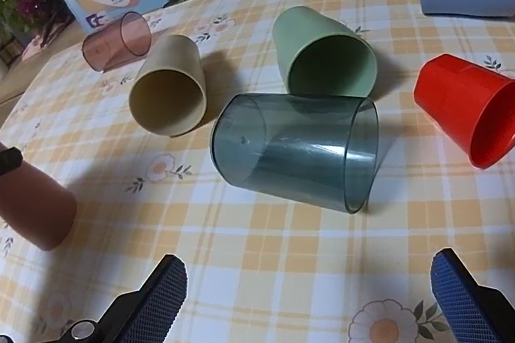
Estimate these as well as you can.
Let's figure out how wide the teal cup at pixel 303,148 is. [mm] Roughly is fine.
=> Roughly 63 mm
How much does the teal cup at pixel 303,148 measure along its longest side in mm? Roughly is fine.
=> Roughly 109 mm
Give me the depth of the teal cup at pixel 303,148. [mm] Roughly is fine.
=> Roughly 187 mm
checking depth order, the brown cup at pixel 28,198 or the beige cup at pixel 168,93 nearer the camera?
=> The brown cup
